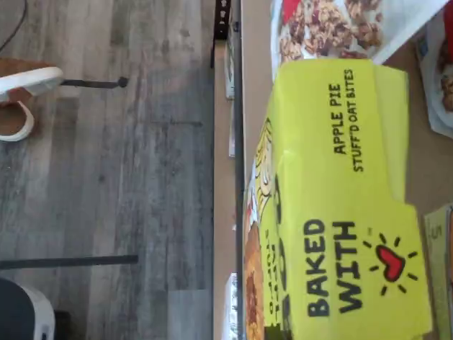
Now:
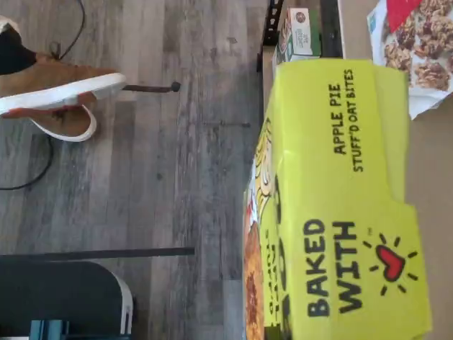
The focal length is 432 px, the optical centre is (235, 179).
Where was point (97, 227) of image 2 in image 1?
[32, 234]
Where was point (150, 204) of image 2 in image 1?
[91, 209]
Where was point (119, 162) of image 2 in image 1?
[58, 163]
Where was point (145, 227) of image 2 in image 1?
[84, 234]
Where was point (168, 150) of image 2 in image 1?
[112, 151]
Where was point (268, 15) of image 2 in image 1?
[217, 7]
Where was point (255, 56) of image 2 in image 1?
[209, 51]
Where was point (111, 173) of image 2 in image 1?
[50, 176]
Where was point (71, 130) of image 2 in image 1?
[4, 128]
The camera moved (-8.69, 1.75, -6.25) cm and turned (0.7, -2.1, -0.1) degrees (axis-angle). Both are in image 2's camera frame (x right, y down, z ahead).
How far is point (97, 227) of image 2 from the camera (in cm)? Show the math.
Match in image 1: (32, 234)
Lens distortion: small
Corrected for the turn = (32, 234) rotated by (-0.7, 2.1, 0.1) degrees = (51, 238)
Shift in x = 51 - 97 = -46 px
Pixels from centre = 51 - 235 = -184 px
Depth = (focal length * move right - pixels from centre * move ahead) / shift = (432 * (-8.69) - (-184) * (-6.25)) / (-46) = (-3754.08 - 1150) / (-46) = -4904.08 / (-46) = 106.6 cm
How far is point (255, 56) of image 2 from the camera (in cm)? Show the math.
Match in image 1: (209, 51)
Lens distortion: small
Corrected for the turn = (209, 51) rotated by (-0.7, 2.1, 0.1) degrees = (225, 57)
Shift in x = 225 - 255 = -30 px
Pixels from centre = 225 - 235 = -10 px
Depth = (focal length * move right - pixels from centre * move ahead) / shift = (432 * (-8.69) - (-10) * (-6.25)) / (-30) = (-3754.08 - 62.5) / (-30) = -3816.58 / (-30) = 127.2 cm
